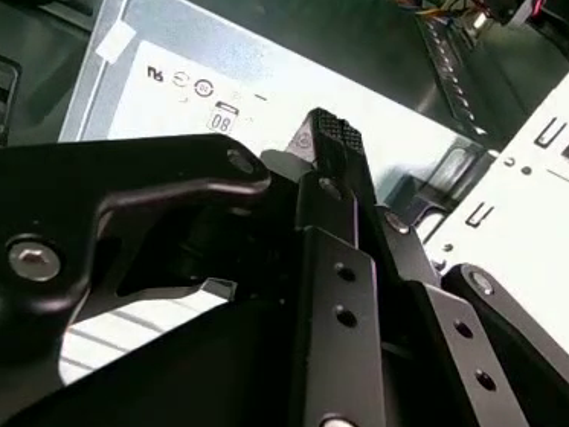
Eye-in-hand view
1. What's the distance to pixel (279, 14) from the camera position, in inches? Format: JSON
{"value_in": 8.7}
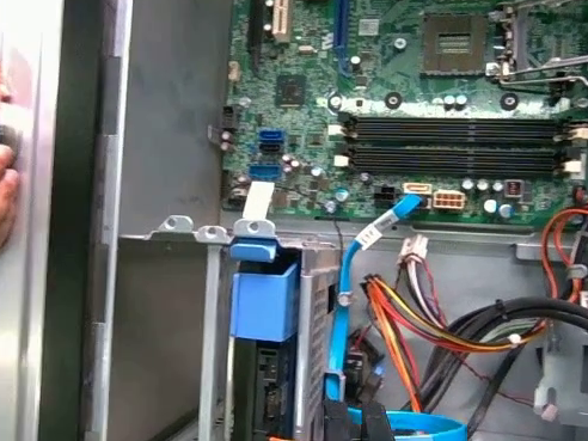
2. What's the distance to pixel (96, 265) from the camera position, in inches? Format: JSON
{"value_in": 7.7}
